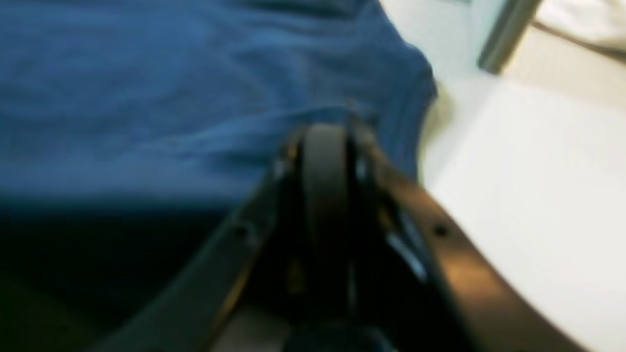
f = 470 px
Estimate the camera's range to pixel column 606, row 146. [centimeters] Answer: 38.1 cm
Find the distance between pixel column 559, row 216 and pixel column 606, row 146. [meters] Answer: 0.097 m
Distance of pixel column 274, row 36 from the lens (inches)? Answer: 16.1 in
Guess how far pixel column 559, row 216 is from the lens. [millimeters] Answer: 334 mm
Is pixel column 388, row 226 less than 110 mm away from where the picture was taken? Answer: yes
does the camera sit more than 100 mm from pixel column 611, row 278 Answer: yes
